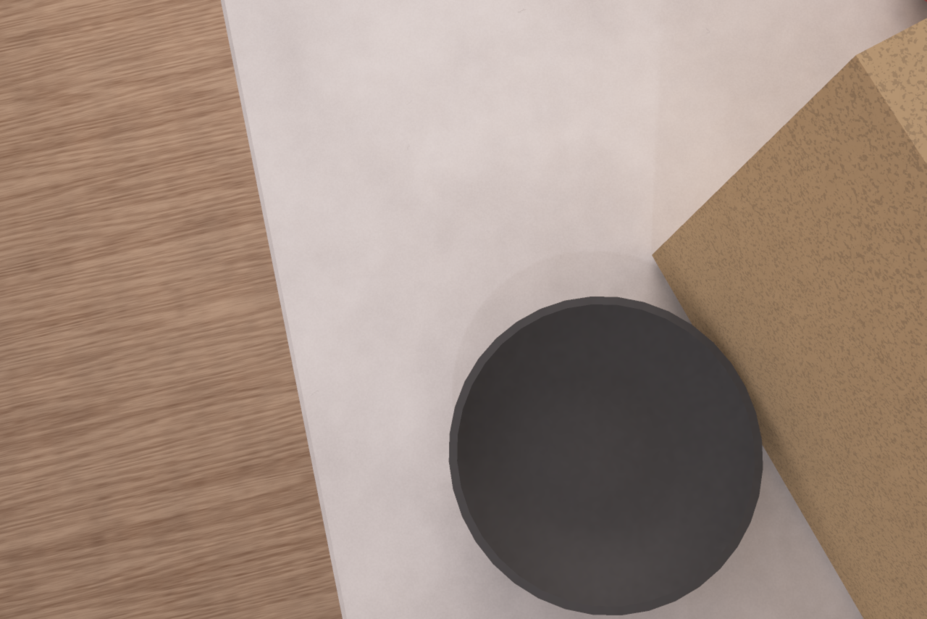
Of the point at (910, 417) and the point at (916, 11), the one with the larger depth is the point at (916, 11).
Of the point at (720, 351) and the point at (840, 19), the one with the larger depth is the point at (840, 19).
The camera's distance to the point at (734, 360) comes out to 29.2 centimetres.
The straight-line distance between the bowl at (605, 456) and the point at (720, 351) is 5.9 centimetres.
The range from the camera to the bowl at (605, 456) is 30.6 centimetres.
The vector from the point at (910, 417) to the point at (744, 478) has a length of 9.5 centimetres.
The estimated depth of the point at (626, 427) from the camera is 30.7 centimetres.
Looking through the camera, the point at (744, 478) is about 28.6 centimetres away.
